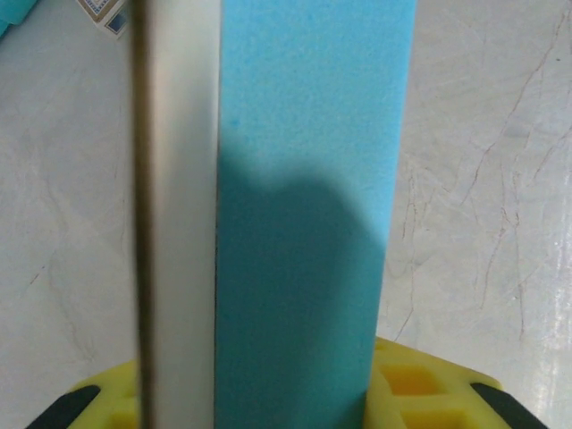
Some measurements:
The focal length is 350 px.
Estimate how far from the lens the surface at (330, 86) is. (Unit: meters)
0.044m
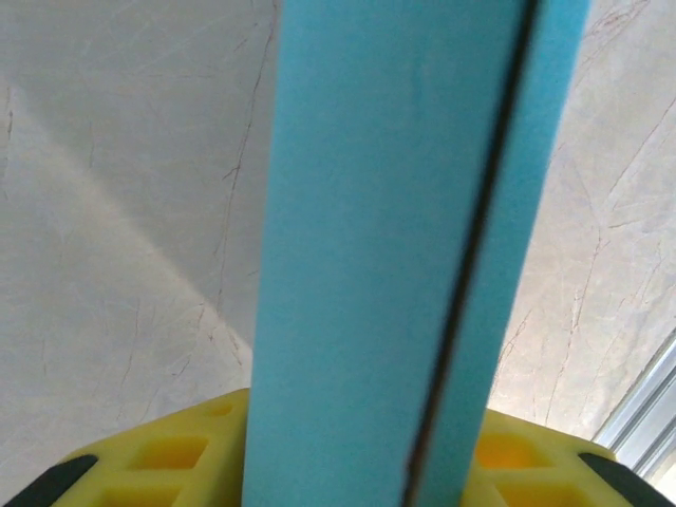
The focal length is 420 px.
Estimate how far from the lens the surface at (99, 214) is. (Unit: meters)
0.161m
